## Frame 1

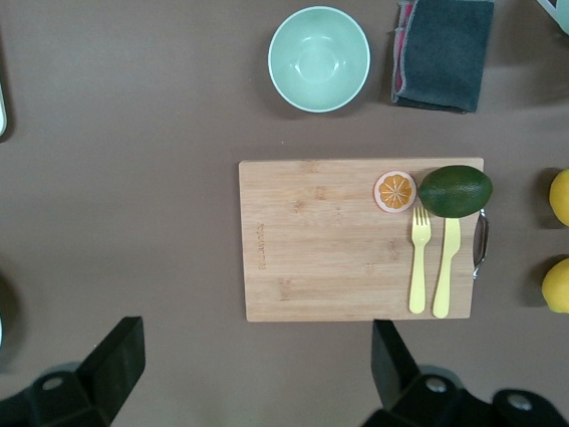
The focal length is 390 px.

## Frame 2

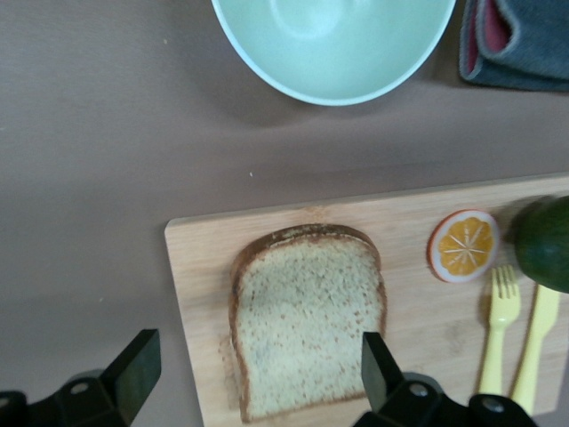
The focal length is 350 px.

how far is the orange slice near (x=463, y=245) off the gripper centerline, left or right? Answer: 142 mm right
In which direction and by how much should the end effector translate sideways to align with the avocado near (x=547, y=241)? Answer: 181 mm right
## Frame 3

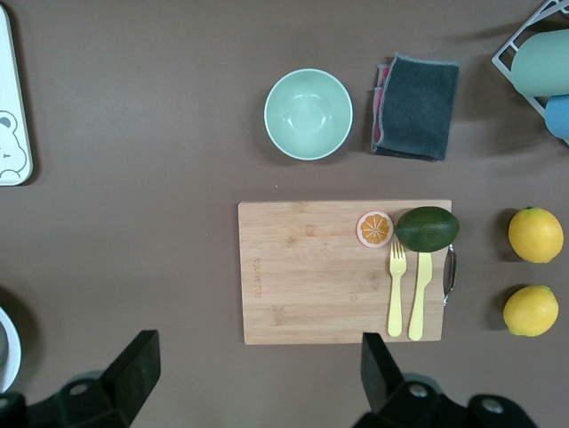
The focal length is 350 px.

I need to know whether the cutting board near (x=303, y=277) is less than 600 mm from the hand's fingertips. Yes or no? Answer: yes
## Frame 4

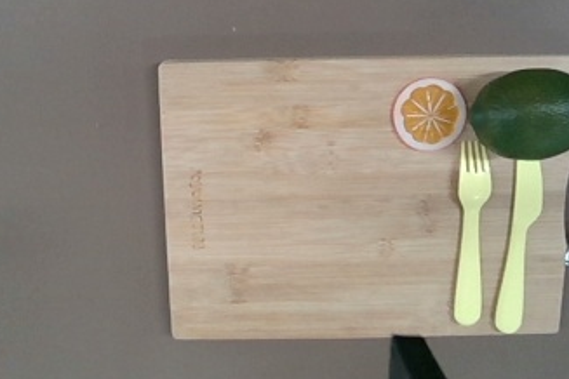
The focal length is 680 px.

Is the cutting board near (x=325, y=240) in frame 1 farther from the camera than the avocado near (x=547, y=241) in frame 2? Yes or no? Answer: yes
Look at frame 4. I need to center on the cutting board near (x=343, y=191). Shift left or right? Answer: right
